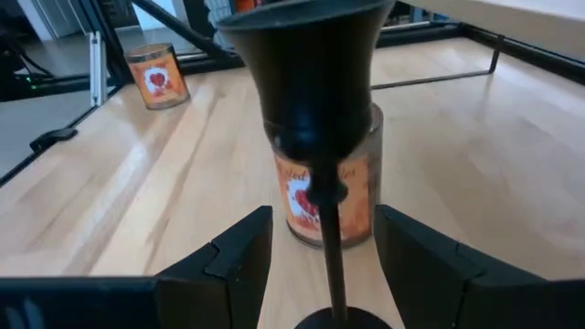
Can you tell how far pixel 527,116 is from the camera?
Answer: approximately 13.0 inches
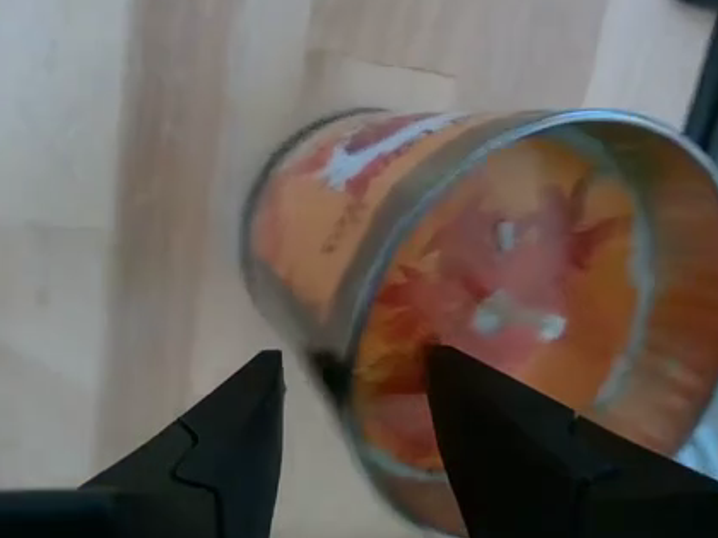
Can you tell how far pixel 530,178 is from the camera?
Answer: approximately 4.2 inches
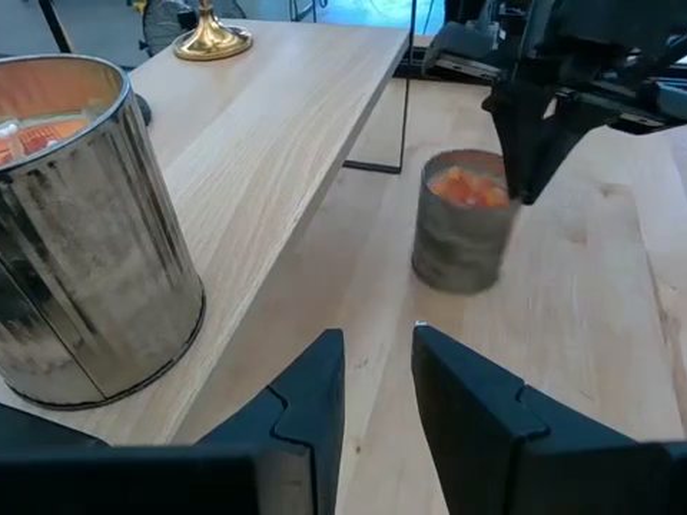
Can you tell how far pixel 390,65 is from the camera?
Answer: approximately 13.6 inches
